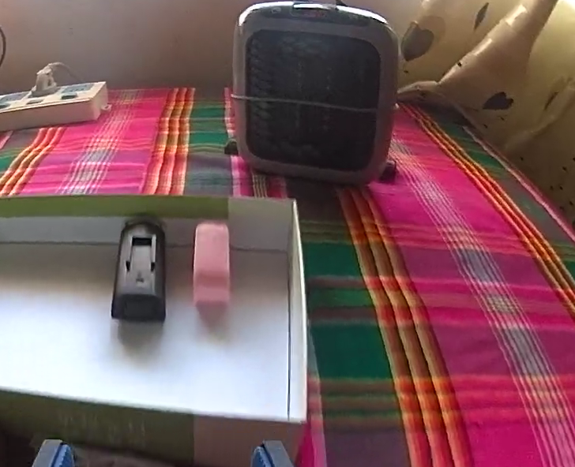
Question: Distance of the point at (479, 178) from the lens, in meters? Tell me briefly.
Answer: 0.432 m from the camera.

Question: Estimate how far from the lens the point at (345, 183) is. Report lengths in meters. Tell me briefly.
Answer: Roughly 0.367 m from the viewpoint.

Question: Please determine how far apart the point at (516, 75) and the point at (498, 371) are. Report lengths in meters. Tell me briefly.
Answer: Just about 0.451 m.

Question: Between the point at (356, 211) and the point at (397, 267), what's the distance, in meters? Tell me briefly.
Answer: Roughly 0.065 m.

Question: Is the gap between the camera and the point at (516, 75) smaller than 1 m? (yes/no)
Answer: Yes.

Question: How far away from the viewer does the point at (498, 371) sit, in meters? Tell me briefly.
Answer: I'd estimate 0.229 m.

Question: Give me the direct distance from the point at (345, 183) to the point at (479, 178). Report lengths in meters. Tell me briefly.
Answer: The distance is about 0.153 m.

